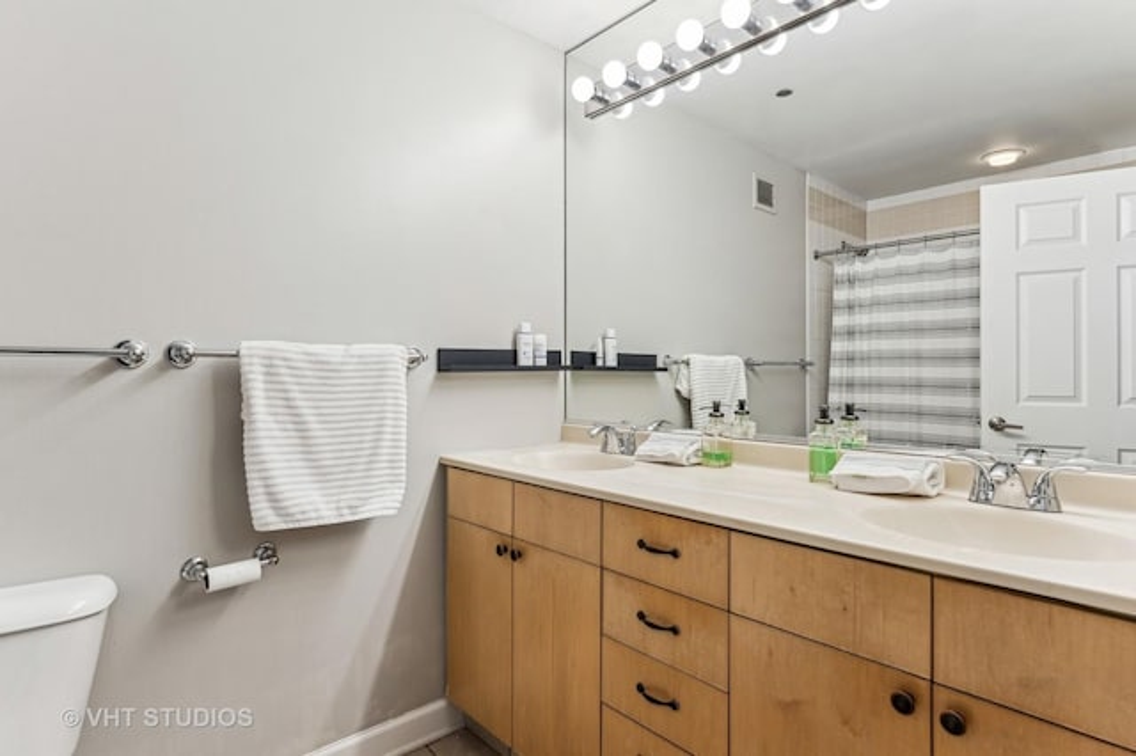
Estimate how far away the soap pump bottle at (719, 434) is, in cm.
171.1
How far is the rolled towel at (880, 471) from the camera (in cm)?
127.3
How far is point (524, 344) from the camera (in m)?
1.977
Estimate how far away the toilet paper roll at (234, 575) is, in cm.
135.6
